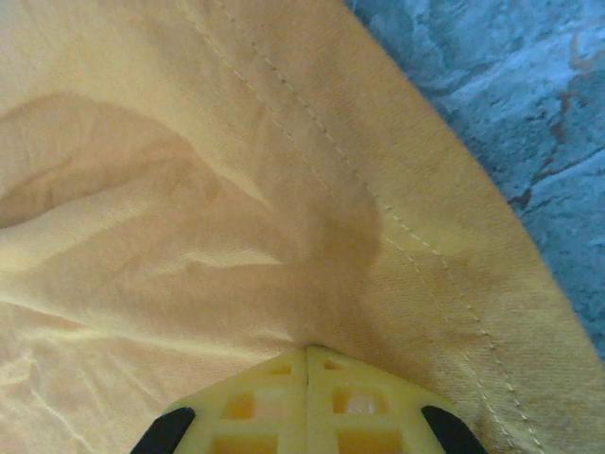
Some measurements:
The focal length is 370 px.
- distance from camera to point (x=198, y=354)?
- around 11.5 cm
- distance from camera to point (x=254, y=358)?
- around 10.2 cm
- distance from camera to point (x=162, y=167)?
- around 10.6 cm
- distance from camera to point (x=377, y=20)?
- around 7.2 cm
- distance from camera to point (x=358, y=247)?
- around 8.1 cm
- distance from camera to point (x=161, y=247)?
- around 11.1 cm
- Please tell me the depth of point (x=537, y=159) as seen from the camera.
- around 6.4 cm
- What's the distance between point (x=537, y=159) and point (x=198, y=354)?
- around 10.4 cm
